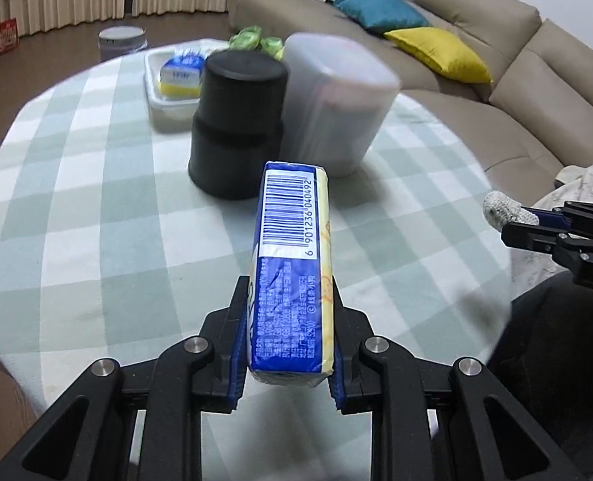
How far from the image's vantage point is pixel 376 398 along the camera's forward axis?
7.0 cm

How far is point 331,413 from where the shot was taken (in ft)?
0.582

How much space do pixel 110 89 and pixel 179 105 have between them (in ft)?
0.533

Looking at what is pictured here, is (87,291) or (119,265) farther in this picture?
(119,265)

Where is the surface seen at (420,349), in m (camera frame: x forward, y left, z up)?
(0.218, -0.097, -0.087)

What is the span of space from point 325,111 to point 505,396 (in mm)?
236

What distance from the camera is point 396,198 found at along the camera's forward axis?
324mm

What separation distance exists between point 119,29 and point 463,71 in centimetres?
146.5

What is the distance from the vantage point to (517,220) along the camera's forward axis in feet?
0.619

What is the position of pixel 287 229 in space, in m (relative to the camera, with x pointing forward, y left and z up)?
(0.097, 0.003, 0.004)

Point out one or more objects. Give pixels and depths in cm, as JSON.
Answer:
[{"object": "beige sofa", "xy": [513, 53], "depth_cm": 91.4}, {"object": "black canister", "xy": [237, 128], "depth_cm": 22.1}, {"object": "green checked cloth", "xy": [112, 213], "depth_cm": 23.0}, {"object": "white tray", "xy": [174, 105], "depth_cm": 29.5}, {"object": "frosted plastic bin", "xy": [337, 108], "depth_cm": 23.8}]

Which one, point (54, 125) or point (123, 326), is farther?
point (54, 125)

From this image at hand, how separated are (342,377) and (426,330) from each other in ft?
0.611

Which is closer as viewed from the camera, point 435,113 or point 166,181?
point 166,181

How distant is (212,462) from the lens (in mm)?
143

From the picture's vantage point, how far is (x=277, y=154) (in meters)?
0.267

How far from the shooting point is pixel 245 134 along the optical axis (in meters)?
0.226

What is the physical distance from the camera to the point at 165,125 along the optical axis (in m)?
0.318
